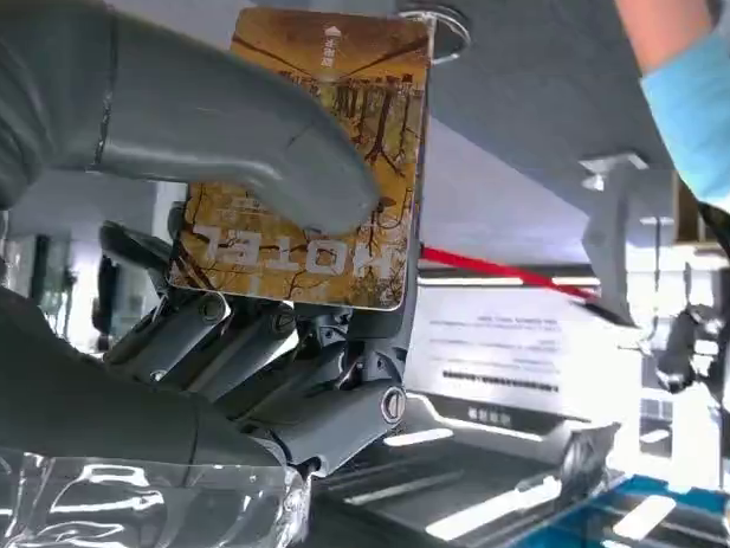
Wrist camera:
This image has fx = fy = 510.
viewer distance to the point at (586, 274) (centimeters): 638.7
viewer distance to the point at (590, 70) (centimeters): 217.7
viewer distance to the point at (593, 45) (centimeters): 200.3
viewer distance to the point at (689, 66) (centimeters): 49.8
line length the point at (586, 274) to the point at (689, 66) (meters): 6.377
